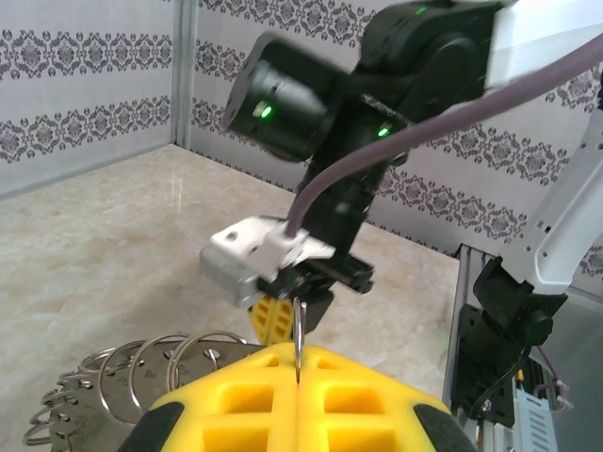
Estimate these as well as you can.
Range to the point at (x=74, y=259) in mm? 508
Give the 3D distance separating the point at (x=74, y=259) and the point at (x=317, y=62). Give it in mm. 448
Find out if the point at (x=90, y=282) is farther than 230mm from the camera Yes.
